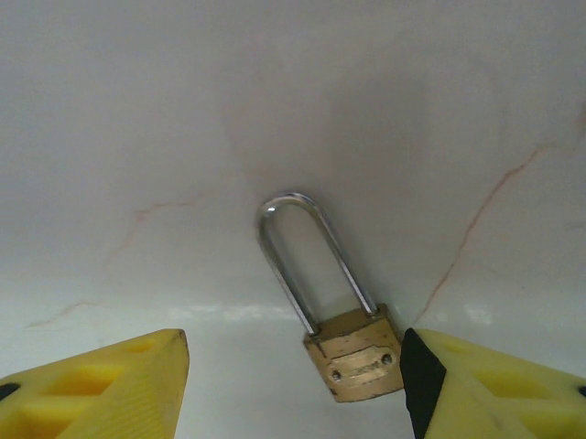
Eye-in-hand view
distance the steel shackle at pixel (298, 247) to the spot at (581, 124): 0.09 m
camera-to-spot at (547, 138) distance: 0.10 m
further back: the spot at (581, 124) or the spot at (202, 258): The spot at (202, 258)
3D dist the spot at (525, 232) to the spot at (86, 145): 0.15 m
